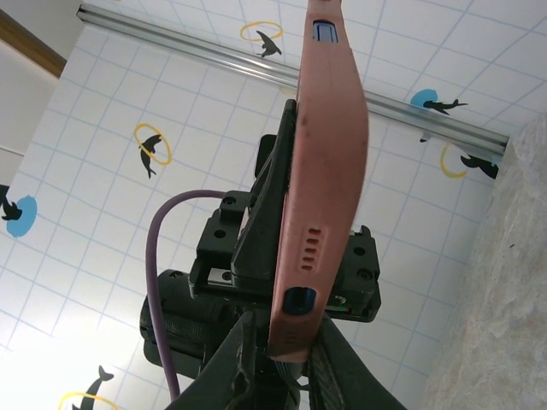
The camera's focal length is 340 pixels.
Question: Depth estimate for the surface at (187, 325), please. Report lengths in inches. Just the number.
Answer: 9.2

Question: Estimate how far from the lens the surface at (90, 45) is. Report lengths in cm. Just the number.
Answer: 77.0

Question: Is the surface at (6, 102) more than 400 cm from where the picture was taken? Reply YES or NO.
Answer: NO.

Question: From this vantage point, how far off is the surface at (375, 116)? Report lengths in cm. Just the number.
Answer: 69.0

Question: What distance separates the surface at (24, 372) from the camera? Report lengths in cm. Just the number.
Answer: 69.3

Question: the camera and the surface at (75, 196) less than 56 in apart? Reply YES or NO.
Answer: YES.

